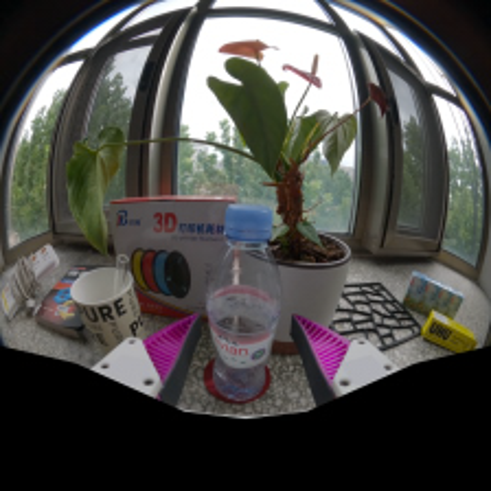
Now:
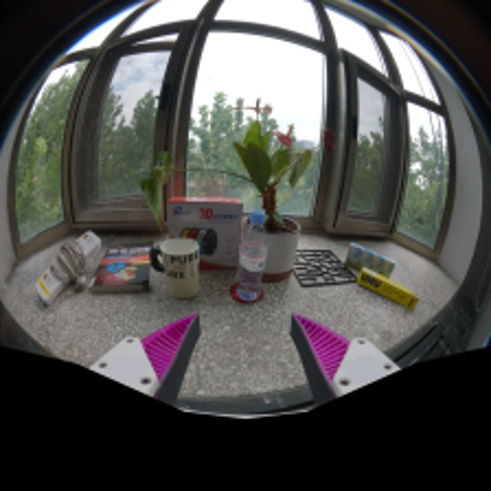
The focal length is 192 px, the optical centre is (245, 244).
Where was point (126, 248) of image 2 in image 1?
[87, 271]
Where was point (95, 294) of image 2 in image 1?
[38, 326]
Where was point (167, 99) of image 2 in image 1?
[148, 79]
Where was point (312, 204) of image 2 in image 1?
[351, 216]
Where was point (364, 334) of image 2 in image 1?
out of view
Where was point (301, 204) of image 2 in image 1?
[337, 217]
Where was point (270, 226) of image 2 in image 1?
[293, 249]
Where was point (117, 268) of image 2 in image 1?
[63, 298]
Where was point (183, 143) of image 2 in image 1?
[170, 133]
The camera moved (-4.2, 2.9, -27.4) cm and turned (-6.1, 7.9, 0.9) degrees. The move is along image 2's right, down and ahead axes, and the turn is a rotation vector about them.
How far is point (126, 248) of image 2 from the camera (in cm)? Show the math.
Match in image 1: (87, 271)
Lens distortion: too large to triangulate
Depth: about 59.1 cm
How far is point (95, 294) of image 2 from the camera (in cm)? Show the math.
Match in image 1: (38, 326)
Lens distortion: too large to triangulate
Depth: about 38.6 cm
